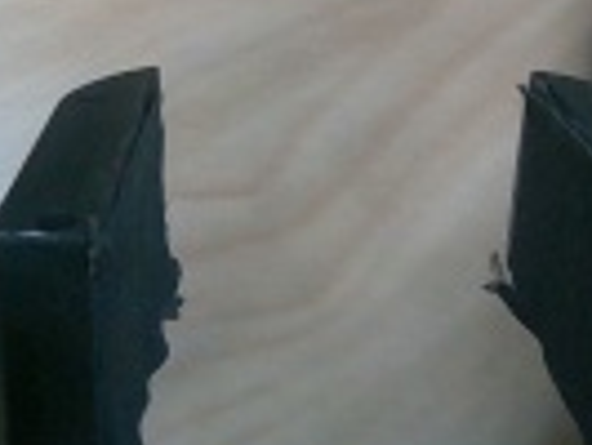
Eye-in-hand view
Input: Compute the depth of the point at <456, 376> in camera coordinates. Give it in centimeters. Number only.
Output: 18.9
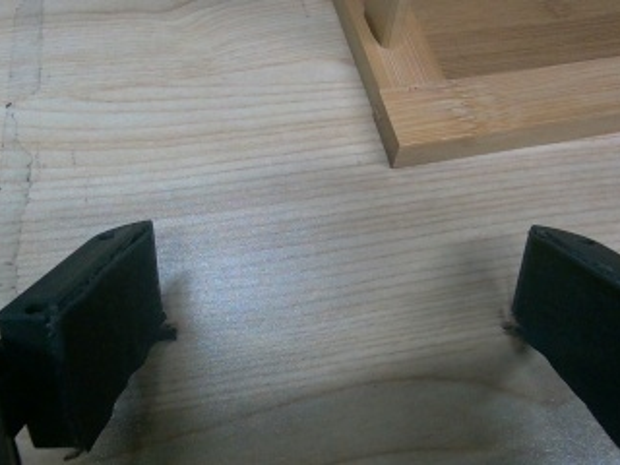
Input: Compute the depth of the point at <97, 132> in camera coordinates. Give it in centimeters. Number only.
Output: 11.9
